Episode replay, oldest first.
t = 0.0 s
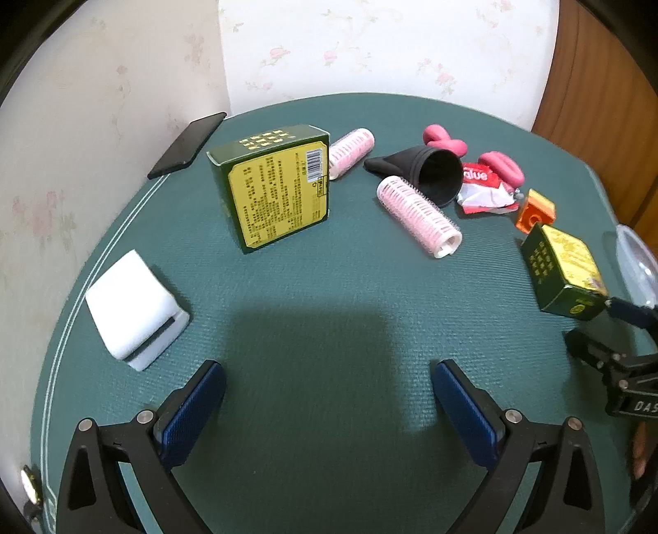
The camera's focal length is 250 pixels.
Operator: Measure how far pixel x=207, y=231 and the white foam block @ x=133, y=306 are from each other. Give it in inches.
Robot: 3.7in
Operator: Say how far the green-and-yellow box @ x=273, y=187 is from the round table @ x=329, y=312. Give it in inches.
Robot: 3.0in
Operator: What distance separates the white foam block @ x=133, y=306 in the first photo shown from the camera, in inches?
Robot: 3.9in
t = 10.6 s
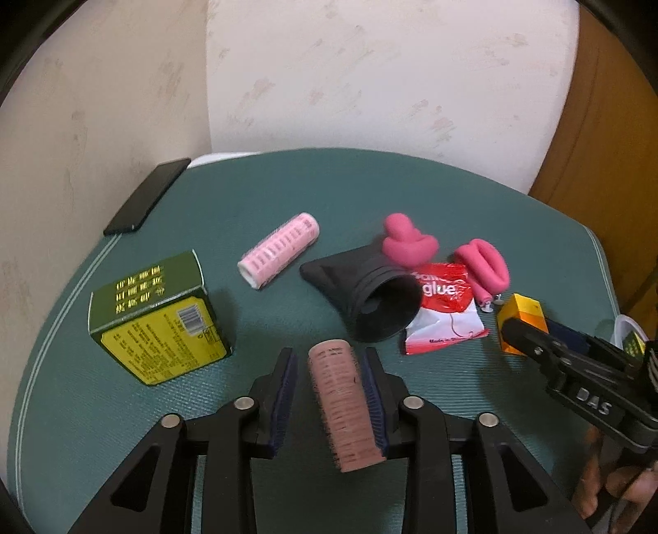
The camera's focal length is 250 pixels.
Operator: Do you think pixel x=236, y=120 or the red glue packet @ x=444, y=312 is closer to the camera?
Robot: the red glue packet @ x=444, y=312
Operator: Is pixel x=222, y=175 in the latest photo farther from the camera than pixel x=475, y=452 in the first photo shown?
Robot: yes
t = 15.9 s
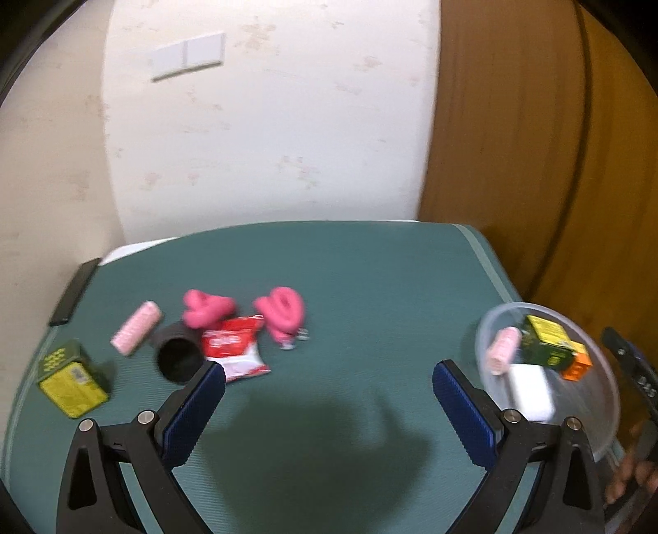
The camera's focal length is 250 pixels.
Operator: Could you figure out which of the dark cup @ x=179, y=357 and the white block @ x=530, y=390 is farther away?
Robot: the dark cup
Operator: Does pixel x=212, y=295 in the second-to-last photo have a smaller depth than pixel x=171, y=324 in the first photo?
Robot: no
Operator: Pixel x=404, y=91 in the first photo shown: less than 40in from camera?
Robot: yes
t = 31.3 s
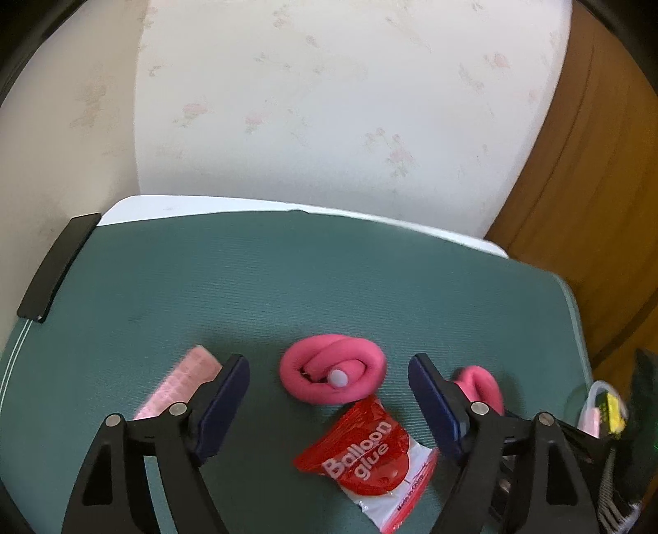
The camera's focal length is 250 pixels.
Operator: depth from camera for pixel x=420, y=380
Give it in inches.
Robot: 3.8in
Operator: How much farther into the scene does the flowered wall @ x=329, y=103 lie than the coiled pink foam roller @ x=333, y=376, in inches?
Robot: 7.8in
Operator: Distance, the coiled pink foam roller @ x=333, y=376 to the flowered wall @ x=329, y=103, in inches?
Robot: 16.0in
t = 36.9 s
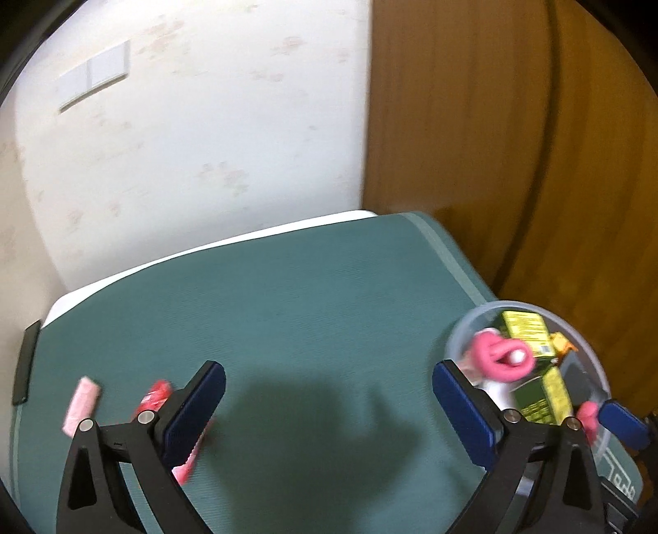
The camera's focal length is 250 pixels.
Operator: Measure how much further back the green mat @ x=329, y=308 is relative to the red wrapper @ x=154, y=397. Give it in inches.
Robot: 3.6in
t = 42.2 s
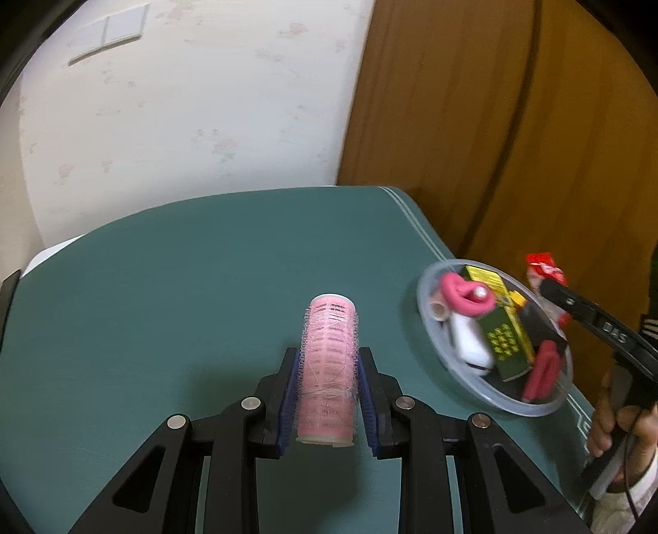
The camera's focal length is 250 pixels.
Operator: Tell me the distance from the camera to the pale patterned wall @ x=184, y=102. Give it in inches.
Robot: 13.5in
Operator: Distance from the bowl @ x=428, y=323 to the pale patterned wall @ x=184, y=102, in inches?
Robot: 22.5in
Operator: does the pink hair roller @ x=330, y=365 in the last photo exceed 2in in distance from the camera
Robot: yes
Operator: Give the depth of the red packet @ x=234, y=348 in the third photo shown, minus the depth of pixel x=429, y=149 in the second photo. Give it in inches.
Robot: -10.3in
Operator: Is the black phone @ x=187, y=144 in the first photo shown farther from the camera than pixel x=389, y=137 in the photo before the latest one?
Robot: no
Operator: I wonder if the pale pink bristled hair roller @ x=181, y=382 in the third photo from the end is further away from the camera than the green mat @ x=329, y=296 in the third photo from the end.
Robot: no
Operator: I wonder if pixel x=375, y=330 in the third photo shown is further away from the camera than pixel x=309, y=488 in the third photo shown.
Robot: yes
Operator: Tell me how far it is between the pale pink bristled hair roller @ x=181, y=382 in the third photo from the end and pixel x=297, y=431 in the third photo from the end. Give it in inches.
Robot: 3.0in
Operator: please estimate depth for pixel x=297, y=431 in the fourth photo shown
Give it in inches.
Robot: 5.5in
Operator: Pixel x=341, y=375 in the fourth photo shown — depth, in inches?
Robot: 5.5in
